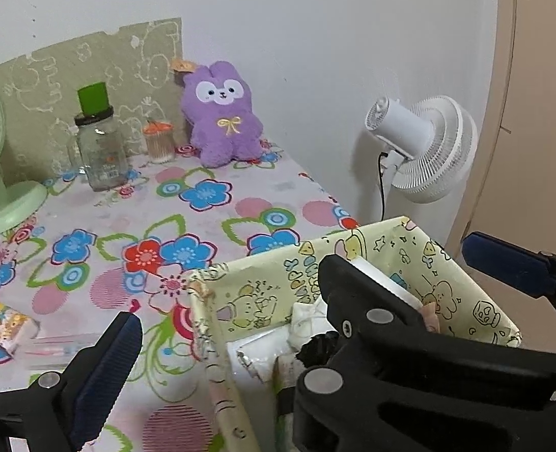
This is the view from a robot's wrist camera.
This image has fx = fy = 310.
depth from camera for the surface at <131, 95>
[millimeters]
547
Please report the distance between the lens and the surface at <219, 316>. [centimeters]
23.1
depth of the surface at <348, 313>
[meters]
0.085
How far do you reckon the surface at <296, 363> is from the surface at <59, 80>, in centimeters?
64.0
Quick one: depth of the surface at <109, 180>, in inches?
19.1
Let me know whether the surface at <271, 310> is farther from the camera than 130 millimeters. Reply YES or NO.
YES.
